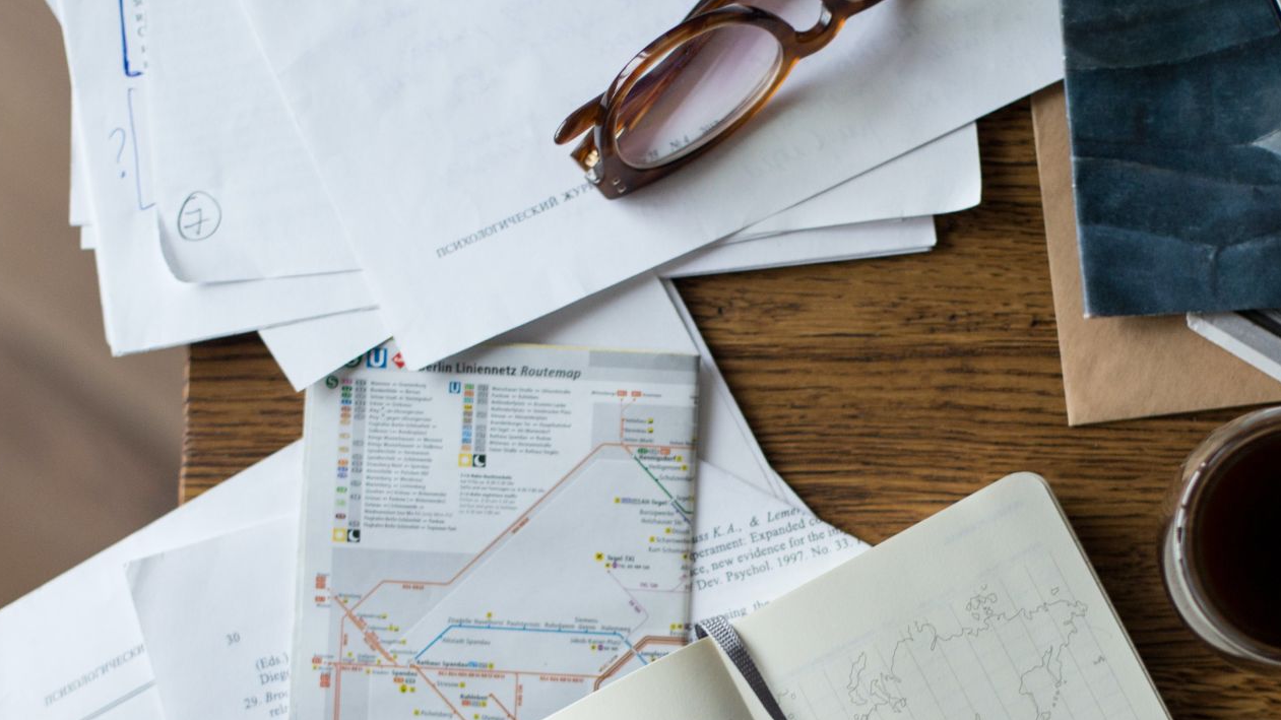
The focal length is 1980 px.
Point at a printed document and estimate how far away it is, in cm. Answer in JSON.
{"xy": [438, 670], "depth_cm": 50.5}
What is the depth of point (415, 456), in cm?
50.3
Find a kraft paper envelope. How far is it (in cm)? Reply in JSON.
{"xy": [1124, 342], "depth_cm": 49.3}
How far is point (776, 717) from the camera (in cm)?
48.6
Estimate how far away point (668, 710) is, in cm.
48.1
